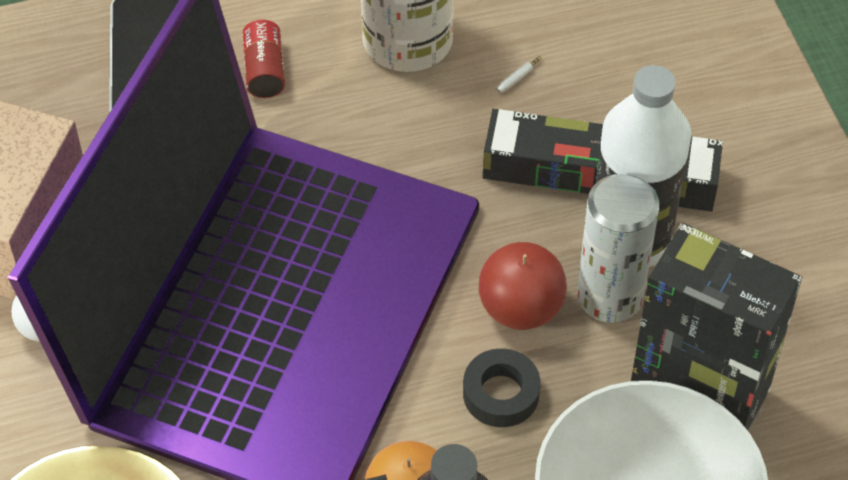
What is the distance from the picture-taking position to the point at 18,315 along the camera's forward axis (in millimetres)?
1514

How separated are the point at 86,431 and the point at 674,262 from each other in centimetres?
46.6

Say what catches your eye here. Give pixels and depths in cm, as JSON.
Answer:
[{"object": "box", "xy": [715, 321], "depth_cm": 138.3}]

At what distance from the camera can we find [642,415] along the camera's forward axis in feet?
4.812

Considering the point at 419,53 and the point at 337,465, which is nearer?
the point at 337,465

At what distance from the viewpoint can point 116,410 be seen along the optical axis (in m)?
1.496

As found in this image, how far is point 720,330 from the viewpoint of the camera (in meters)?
1.388

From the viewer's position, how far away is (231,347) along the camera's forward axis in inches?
60.08

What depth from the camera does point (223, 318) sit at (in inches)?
60.67

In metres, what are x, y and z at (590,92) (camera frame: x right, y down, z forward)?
(0.143, -0.127, 1.686)

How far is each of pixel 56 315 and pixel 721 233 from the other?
1.793ft

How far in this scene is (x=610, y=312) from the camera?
5.043 ft

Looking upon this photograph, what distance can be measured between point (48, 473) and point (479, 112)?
481 millimetres

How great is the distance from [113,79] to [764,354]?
2.059ft

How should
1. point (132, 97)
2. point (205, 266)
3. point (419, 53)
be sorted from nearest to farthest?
point (132, 97) < point (205, 266) < point (419, 53)

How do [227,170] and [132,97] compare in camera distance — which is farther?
[227,170]

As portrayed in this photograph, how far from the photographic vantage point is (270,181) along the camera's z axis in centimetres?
161.6

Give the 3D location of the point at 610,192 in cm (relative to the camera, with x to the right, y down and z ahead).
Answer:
(13.9, -3.5, 146.1)
